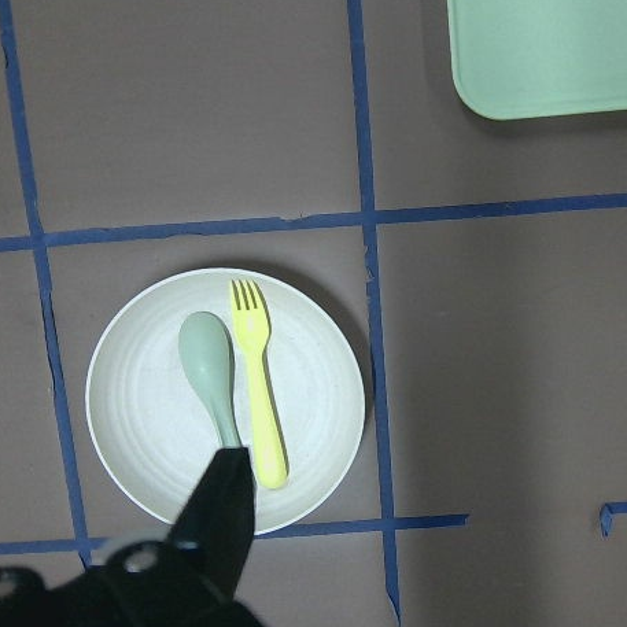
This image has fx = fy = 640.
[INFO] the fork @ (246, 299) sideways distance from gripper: 13 centimeters left
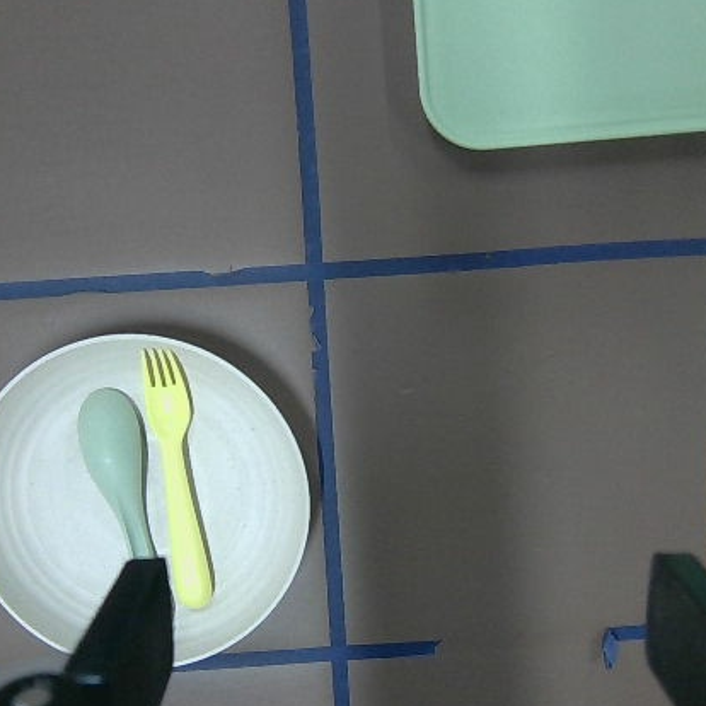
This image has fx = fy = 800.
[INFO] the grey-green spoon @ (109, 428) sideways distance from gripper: 16 centimeters left
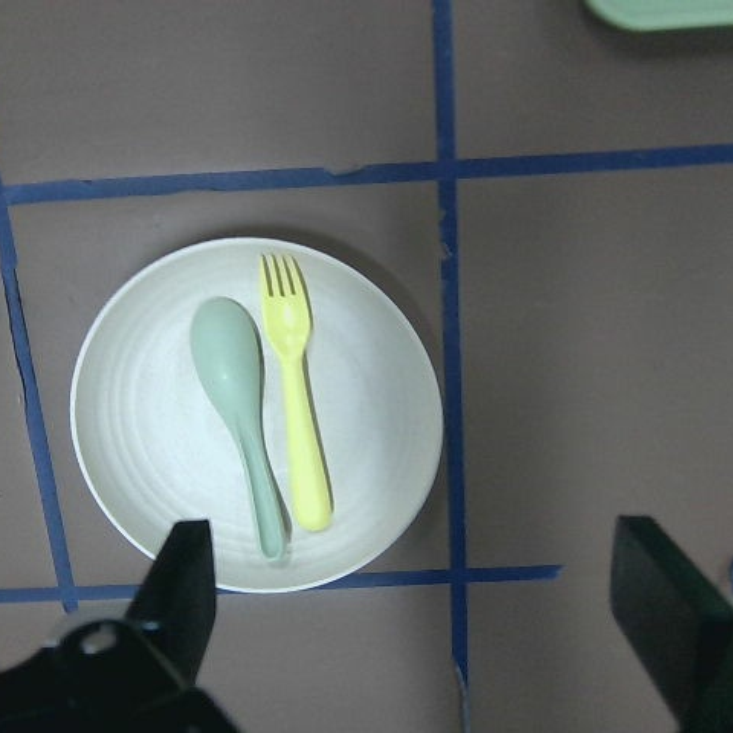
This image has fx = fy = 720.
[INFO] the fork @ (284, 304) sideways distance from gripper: 6 centimeters left
